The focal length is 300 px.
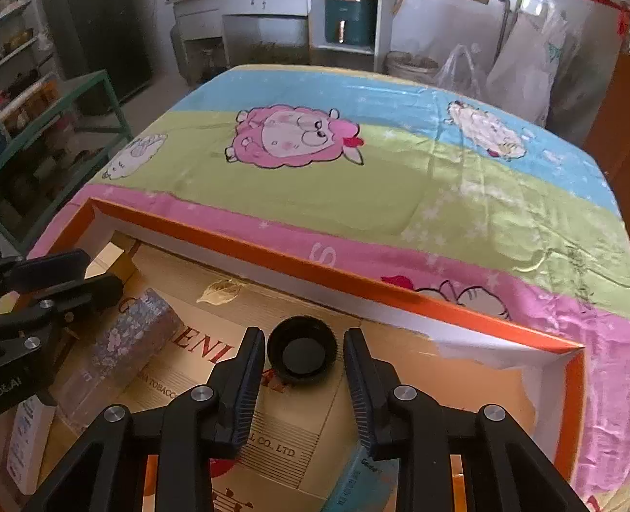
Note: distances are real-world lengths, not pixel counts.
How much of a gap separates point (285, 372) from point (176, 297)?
0.075 metres

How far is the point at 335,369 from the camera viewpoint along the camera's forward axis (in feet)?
0.420

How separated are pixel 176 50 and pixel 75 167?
1.063 metres

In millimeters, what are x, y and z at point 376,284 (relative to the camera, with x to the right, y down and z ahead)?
(25, 11, 118)

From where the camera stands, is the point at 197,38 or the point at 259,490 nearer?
the point at 259,490

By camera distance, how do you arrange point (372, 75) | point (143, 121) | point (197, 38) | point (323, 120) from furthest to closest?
1. point (143, 121)
2. point (197, 38)
3. point (372, 75)
4. point (323, 120)

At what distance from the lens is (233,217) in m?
0.186

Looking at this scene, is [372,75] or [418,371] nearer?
[418,371]

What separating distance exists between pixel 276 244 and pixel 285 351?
0.068m

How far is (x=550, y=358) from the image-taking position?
0.343 ft

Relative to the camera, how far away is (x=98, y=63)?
144.1cm

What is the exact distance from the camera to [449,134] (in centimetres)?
24.2

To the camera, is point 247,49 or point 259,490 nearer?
point 259,490

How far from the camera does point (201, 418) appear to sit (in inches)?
2.67

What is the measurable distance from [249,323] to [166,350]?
46 mm

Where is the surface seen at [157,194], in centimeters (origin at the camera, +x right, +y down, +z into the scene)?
(-12.0, -4.8, 20.3)

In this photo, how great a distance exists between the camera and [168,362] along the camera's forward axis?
128 millimetres

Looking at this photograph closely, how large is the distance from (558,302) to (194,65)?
2.047 meters

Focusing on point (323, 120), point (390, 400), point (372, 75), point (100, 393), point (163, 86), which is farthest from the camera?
point (163, 86)

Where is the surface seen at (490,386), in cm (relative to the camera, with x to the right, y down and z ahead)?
(8.5, 6.2, 11.6)

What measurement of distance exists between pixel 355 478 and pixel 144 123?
2056 mm

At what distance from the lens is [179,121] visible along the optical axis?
0.894ft

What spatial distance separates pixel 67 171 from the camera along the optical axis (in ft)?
3.763
